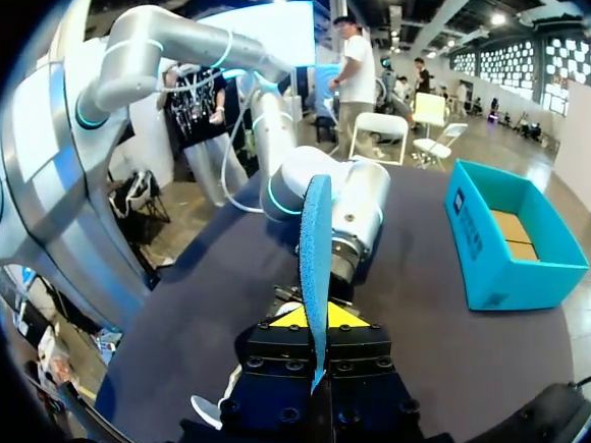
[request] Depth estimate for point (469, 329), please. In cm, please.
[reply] 24.1
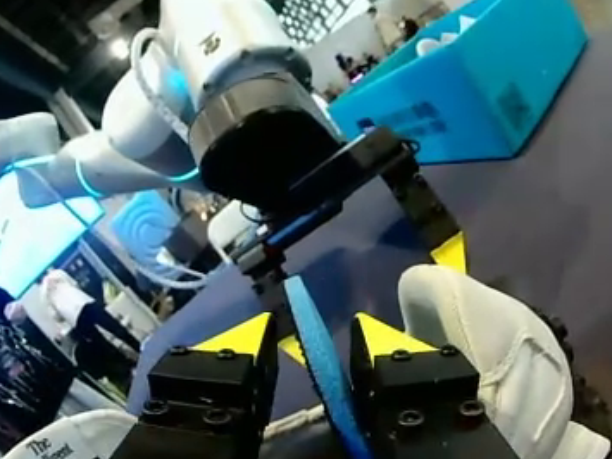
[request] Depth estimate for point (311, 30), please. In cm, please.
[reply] 691.6
